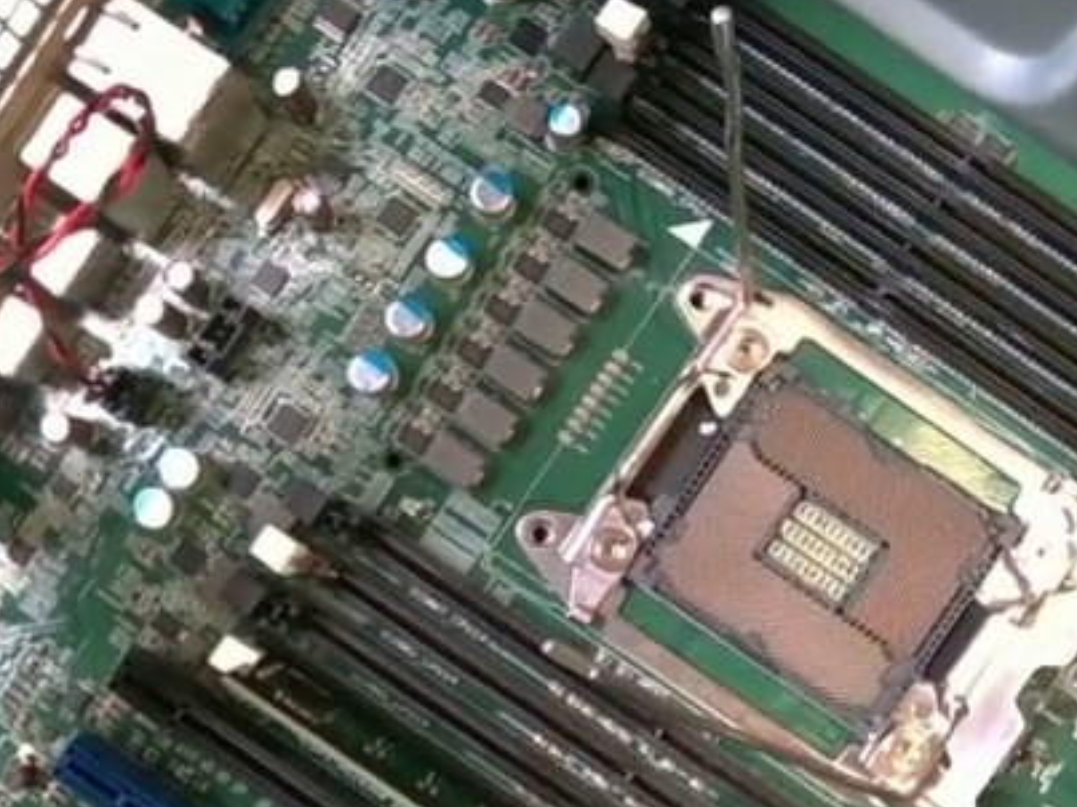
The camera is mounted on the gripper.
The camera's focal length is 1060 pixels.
Is the open CPU socket more than 4 cm in width?
Answer:
yes
